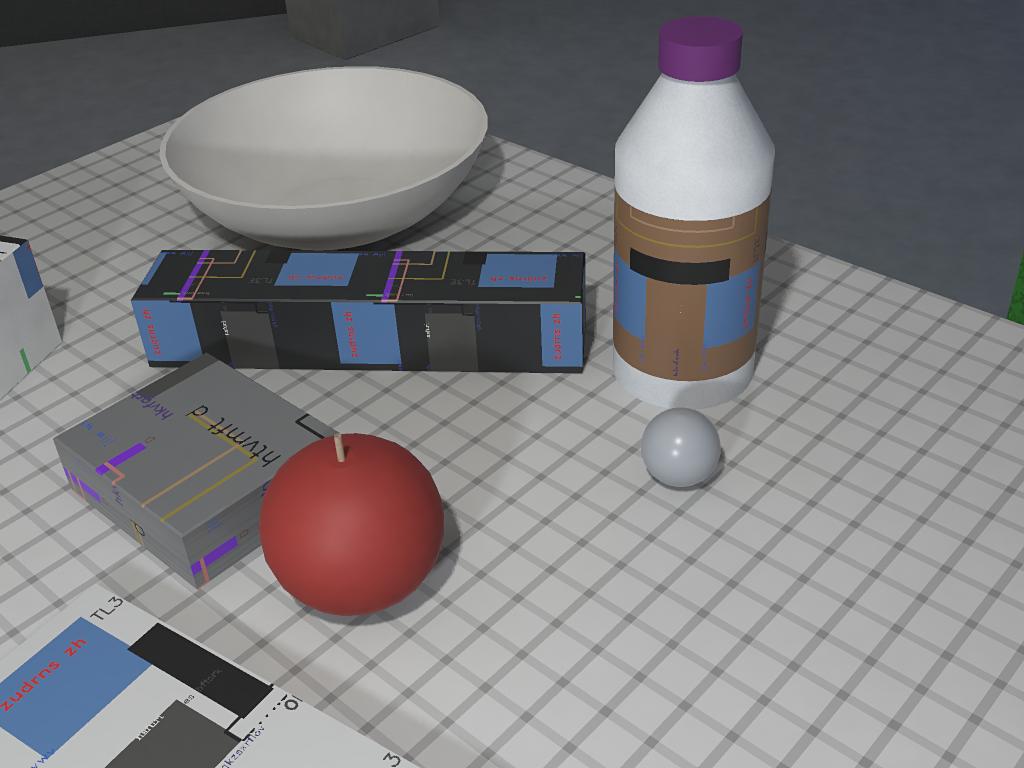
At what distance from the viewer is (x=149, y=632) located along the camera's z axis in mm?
395

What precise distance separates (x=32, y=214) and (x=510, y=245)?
0.891ft

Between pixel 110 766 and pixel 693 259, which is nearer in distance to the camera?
pixel 110 766

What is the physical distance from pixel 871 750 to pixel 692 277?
0.184 metres

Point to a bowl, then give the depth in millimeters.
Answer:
(326,154), 679 millimeters

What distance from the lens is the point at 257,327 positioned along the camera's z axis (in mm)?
515

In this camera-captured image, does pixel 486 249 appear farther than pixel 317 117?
No

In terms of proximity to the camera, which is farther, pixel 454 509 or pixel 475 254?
pixel 475 254

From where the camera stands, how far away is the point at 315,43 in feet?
10.867

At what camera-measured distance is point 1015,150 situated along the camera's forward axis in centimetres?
264.3

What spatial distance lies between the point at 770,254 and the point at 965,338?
0.107 meters

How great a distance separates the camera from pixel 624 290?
0.477 m

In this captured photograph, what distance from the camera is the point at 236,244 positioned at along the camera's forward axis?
2.036 feet

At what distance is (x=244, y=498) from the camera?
423mm

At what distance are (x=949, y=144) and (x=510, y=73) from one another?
44.21 inches

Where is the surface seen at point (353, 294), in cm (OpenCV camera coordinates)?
(-6.8, -3.8, 50.7)

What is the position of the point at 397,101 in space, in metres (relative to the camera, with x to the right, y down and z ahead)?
(-0.066, -0.162, 0.677)

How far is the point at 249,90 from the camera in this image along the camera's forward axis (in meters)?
0.666
